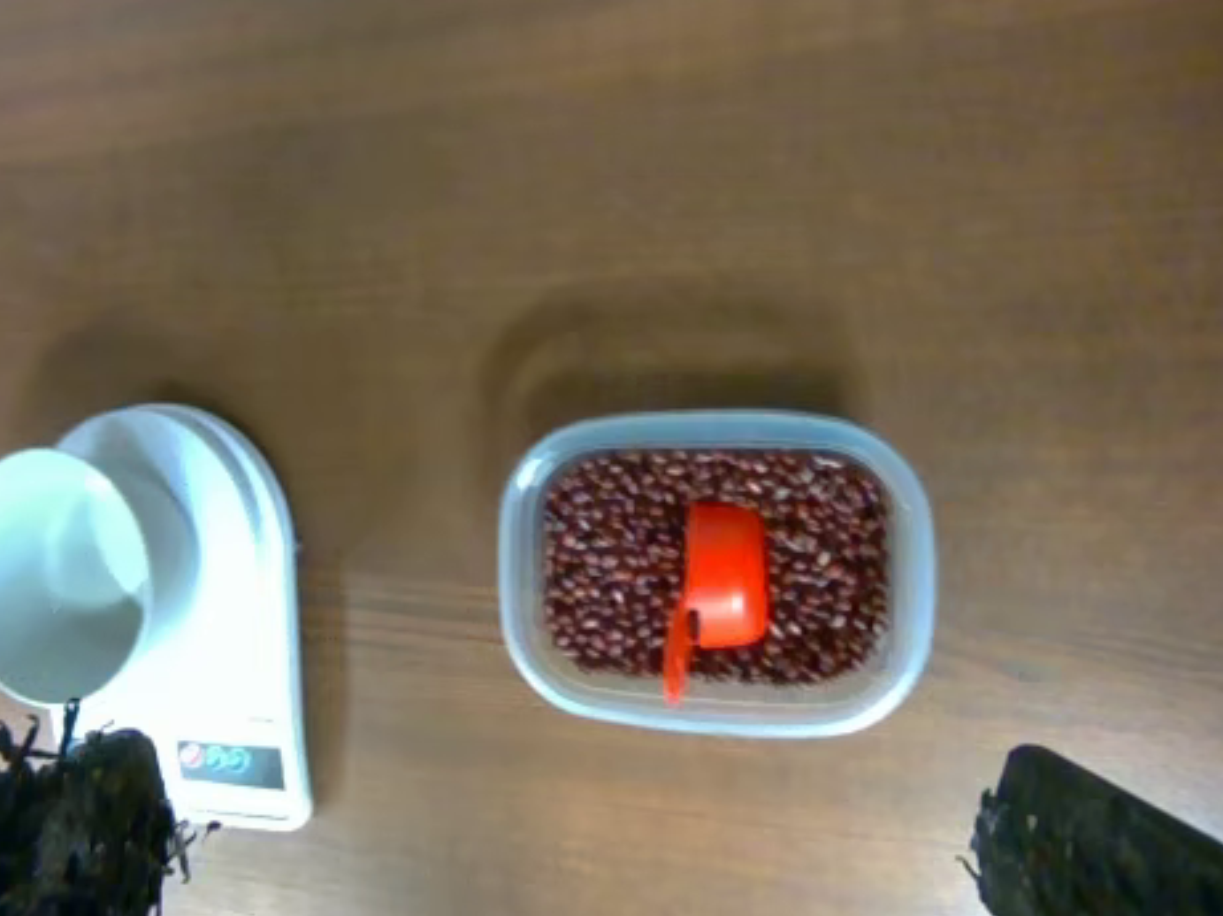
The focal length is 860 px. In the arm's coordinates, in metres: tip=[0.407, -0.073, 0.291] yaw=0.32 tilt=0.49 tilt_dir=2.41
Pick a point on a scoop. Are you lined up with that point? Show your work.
Scoop: at (720, 606)
Spot straight below the gripper: (753, 558)
Offset right in the image ~ -0.012 m
Offset up in the image ~ -0.018 m
Image right, in the arm's axes = (cos(yaw), sin(yaw)) = (cos(0.32), sin(0.32)) = (0.949, 0.315)
Image up, in the arm's axes = (-sin(yaw), cos(yaw)) = (-0.315, 0.949)
Move = offset right * image right + offset up * image up = -0.012 * (0.949, 0.315) + (-0.018) * (-0.315, 0.949) = (-0.006, -0.021) m
Goal = tip + move = (0.407, -0.073) + (-0.006, -0.021) = (0.401, -0.094) m
Length of the move = sqrt((-0.006)**2 + (-0.021)**2) = 0.022 m
Lined up (within 0.02 m)? 0.022 >= 0.02, so no
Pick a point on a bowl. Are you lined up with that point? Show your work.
Bowl: at (834, 707)
Spot straight below the gripper: (753, 558)
Offset right in the image ~ 0.030 m
Offset up in the image ~ -0.052 m
Image right, in the arm's axes = (cos(yaw), sin(yaw)) = (cos(0.32), sin(0.32)) = (0.949, 0.315)
Image up, in the arm's axes = (-sin(yaw), cos(yaw)) = (-0.315, 0.949)
Move = offset right * image right + offset up * image up = 0.030 * (0.949, 0.315) + (-0.052) * (-0.315, 0.949) = (0.045, -0.040) m
Goal = tip + move = (0.407, -0.073) + (0.045, -0.040) = (0.452, -0.113) m
Length of the move = sqrt(0.045**2 + (-0.040)**2) = 0.060 m
Lined up (within 0.02 m)? 0.060 >= 0.02, so no
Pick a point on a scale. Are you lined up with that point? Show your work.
Scale: at (208, 691)
Spot straight below the gripper: (753, 558)
Offset right in the image ~ -0.280 m
Offset up in the image ~ -0.084 m
Image right, in the arm's axes = (cos(yaw), sin(yaw)) = (cos(0.32), sin(0.32)) = (0.949, 0.315)
Image up, in the arm's axes = (-sin(yaw), cos(yaw)) = (-0.315, 0.949)
Move = offset right * image right + offset up * image up = -0.280 * (0.949, 0.315) + (-0.084) * (-0.315, 0.949) = (-0.239, -0.168) m
Goal = tip + move = (0.407, -0.073) + (-0.239, -0.168) = (0.168, -0.241) m
Length of the move = sqrt((-0.239)**2 + (-0.168)**2) = 0.292 m
Lined up (within 0.02 m)? 0.292 >= 0.02, so no
